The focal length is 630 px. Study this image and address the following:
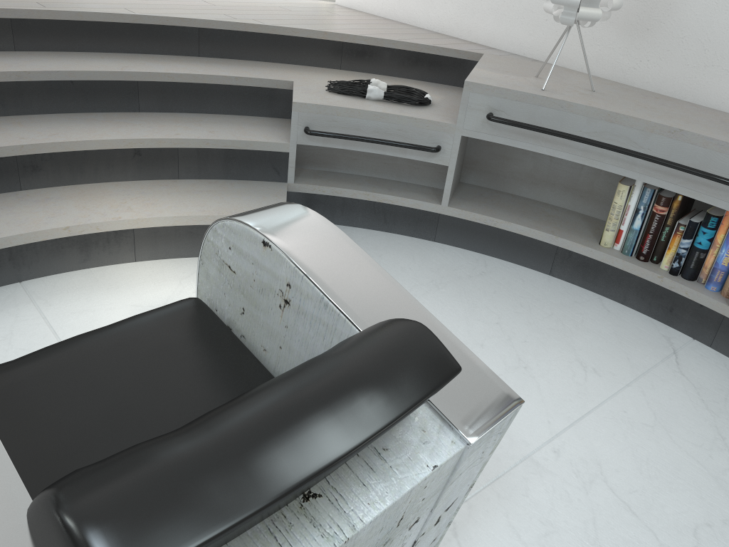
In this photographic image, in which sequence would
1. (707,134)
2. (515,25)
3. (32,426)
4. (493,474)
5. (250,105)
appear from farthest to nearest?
(515,25)
(250,105)
(707,134)
(493,474)
(32,426)

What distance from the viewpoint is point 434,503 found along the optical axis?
1.01 m

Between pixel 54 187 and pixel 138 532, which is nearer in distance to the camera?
pixel 138 532

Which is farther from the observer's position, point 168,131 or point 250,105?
point 250,105

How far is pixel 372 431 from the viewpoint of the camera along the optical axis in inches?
27.7

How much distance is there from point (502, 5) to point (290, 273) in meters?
2.48

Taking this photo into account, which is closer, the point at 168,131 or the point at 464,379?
the point at 464,379

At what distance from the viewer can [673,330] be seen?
2307 mm

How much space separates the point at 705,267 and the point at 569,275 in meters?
0.48

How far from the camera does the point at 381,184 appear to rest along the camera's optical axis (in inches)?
109

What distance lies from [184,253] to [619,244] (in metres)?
1.66

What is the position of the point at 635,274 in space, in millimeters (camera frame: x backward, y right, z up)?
(-2366, 1016, -75)

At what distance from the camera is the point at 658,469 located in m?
1.67

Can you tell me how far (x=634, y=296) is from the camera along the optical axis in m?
2.39

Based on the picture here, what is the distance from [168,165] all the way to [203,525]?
2137mm

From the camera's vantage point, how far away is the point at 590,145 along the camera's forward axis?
7.59 ft

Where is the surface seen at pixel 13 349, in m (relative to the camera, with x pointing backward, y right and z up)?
(-1.79, -1.00, -0.27)

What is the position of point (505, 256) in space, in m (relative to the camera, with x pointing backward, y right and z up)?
(-2.64, 0.59, -0.01)

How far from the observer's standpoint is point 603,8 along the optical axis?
232cm

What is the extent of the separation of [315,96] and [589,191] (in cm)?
123

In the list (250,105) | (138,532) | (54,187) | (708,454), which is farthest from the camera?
(250,105)

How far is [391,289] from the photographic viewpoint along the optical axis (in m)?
1.14

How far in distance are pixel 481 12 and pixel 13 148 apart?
225 cm
